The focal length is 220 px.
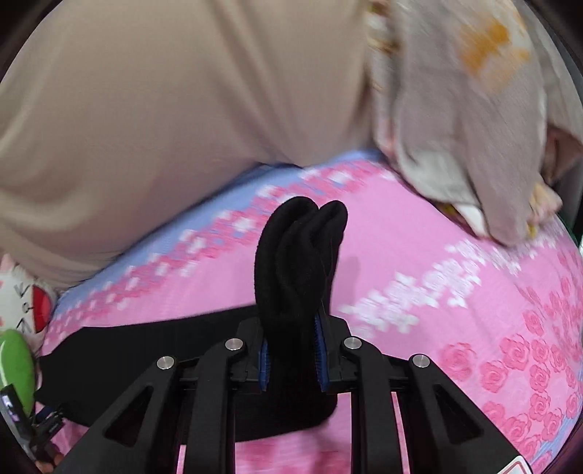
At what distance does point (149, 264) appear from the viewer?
1.431 ft

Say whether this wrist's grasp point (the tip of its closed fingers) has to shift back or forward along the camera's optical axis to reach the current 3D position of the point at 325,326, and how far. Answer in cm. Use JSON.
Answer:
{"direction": "back", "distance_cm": 4.0}

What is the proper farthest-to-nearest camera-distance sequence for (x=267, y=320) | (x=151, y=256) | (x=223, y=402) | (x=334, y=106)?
(x=151, y=256) > (x=334, y=106) > (x=267, y=320) > (x=223, y=402)

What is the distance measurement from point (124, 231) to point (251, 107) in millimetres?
393

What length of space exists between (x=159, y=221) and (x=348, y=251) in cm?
42.6

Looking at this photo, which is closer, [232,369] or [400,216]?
[232,369]

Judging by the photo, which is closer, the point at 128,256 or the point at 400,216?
the point at 400,216

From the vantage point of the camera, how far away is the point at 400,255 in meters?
0.25

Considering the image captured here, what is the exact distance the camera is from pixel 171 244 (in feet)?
1.47

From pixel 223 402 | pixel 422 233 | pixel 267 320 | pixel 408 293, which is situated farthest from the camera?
pixel 422 233

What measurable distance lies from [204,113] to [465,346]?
1.578ft

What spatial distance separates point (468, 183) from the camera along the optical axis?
255mm

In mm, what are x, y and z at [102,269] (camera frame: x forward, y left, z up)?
(521, 590, -76)

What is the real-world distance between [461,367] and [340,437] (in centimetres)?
12.3

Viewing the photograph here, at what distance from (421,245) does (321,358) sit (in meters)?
0.23

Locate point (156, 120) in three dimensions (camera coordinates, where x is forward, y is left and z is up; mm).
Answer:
(290, 231, 212)

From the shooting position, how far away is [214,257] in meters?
0.36

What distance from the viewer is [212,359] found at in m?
0.07

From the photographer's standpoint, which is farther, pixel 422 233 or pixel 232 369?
pixel 422 233

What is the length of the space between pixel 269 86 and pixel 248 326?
37.6 cm

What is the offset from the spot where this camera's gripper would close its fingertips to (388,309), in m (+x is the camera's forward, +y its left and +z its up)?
(0.080, -0.097, -0.029)

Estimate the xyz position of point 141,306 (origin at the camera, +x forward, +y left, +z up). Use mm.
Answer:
(347, 283, -114)

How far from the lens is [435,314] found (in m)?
0.18

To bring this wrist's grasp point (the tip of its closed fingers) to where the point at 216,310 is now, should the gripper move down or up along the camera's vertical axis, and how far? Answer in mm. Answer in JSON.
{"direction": "down", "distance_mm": 51}

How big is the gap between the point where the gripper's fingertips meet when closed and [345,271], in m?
0.15

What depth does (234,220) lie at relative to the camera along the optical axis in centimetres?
41.3

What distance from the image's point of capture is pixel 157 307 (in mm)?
329
